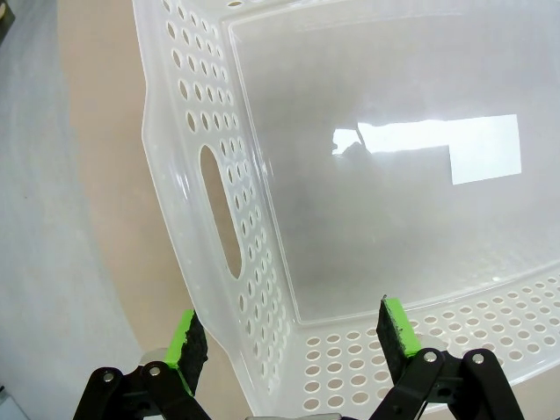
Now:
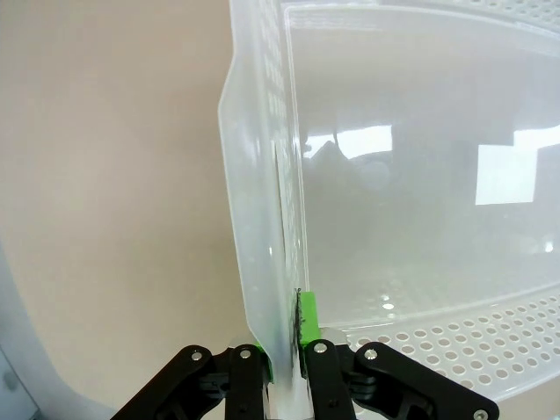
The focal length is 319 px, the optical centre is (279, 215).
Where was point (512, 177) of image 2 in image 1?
out of view
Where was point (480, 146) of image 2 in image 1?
out of view
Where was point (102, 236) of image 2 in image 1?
[457, 261]
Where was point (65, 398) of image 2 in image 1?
out of view
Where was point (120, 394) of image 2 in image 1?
out of view
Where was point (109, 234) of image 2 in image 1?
[470, 253]
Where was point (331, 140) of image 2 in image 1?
moved
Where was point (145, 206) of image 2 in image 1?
[529, 204]
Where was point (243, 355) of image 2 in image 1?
on the gripper
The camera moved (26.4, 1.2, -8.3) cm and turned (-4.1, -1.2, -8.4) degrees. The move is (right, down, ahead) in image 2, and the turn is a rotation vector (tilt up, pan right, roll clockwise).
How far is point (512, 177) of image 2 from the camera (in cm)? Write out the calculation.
Match in image 1: out of view, so can't triangulate
Estimated depth ≈ 16.8 cm
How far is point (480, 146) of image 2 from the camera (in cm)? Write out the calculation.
Match in image 1: out of view, so can't triangulate
Estimated depth ≈ 16.3 cm
